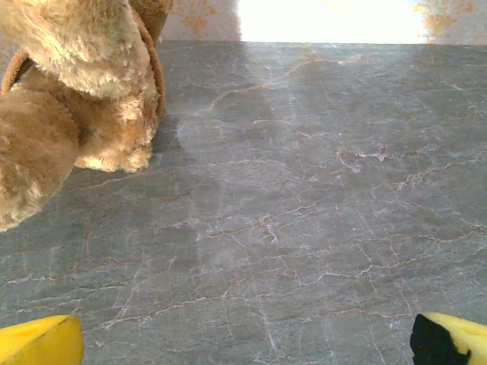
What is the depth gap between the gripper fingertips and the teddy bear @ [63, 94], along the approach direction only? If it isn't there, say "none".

5.7 in.

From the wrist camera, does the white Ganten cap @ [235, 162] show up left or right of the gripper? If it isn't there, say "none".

none

